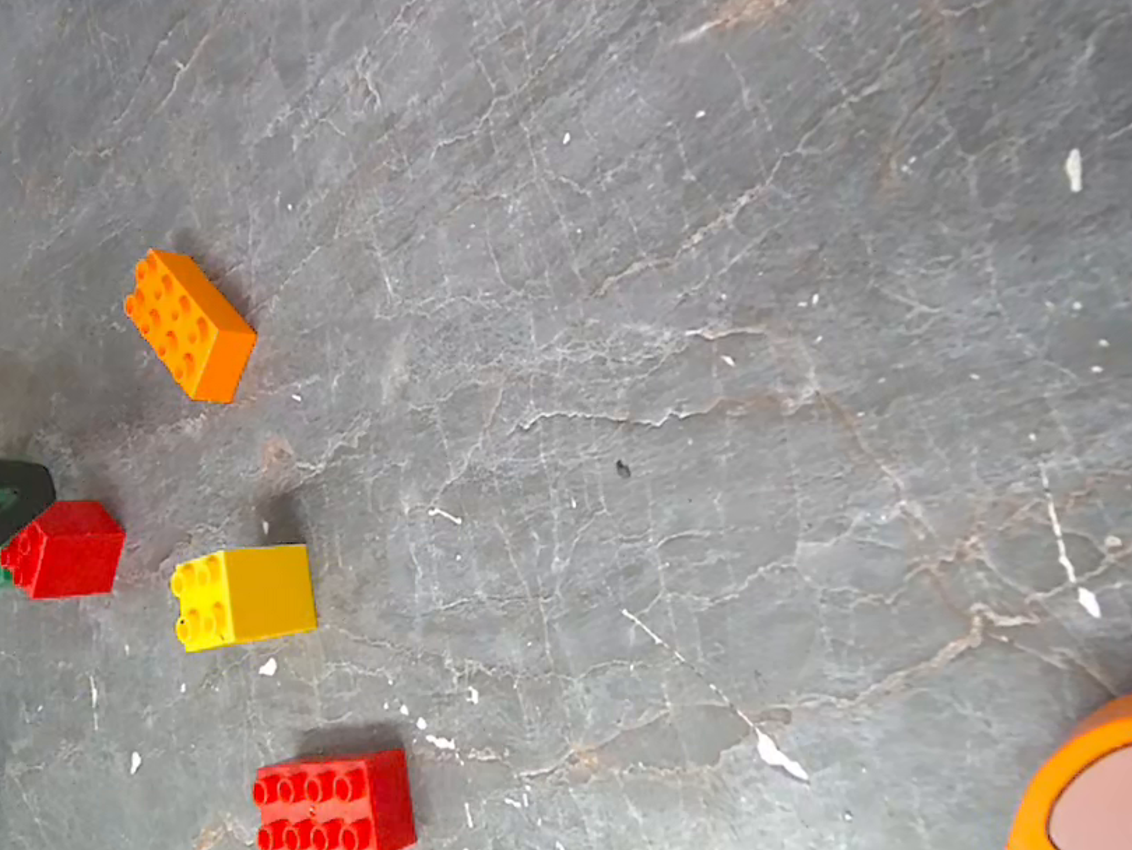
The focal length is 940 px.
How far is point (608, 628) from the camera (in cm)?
28.5
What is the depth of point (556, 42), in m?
0.30
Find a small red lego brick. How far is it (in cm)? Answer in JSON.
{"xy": [60, 554], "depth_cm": 43.4}
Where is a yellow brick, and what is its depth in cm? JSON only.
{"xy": [248, 601], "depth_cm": 34.8}
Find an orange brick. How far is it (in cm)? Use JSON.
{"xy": [200, 339], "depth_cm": 37.8}
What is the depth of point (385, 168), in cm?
34.3
